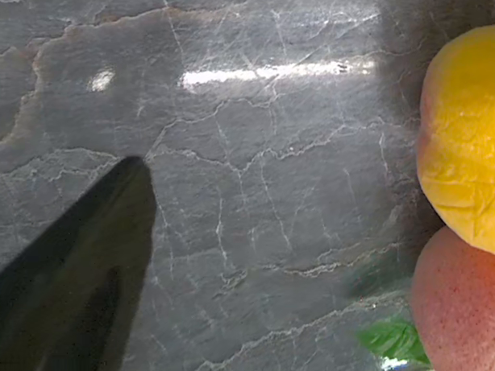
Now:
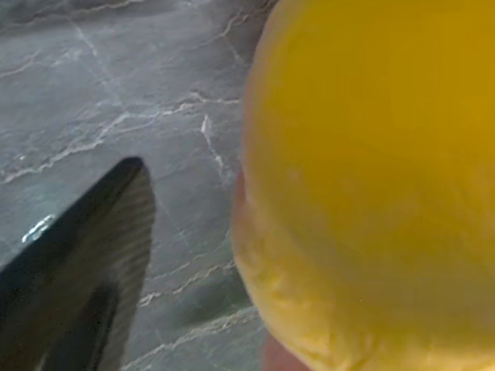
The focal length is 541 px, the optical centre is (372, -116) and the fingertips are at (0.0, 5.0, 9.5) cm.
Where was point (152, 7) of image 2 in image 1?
[365, 61]
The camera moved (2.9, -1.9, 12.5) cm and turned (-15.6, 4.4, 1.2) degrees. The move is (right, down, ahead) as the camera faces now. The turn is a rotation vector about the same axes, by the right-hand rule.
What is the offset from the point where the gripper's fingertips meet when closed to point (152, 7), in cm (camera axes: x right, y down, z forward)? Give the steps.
Match in image 1: (365, 61)
Lens distortion: small
With the camera's turn undone = (365, 61) rotated by (15.6, -4.4, -1.2) degrees = (326, -91)
Disparity in x = 326 − 152 = 174 px
Pixels from centre = 326 − 372 = -46 px
Depth = (focal length × move right − pixels from centre × move ahead) ÷ disparity = (541 × 2.9 − (-46) × 12.5) ÷ 174 = (1568.9 − (-575)) ÷ 174 = 2143.9 ÷ 174 = 12.3 cm
Right of the camera ≈ -5.0 cm
Down from the camera ≈ 2.6 cm
Offset = (right, down, depth) − fingertips = (-5.0, 2.6, 12.3) − (0.0, 5.0, 9.5) = (-5.0, -2.4, 2.8) cm
Between the fingers? no
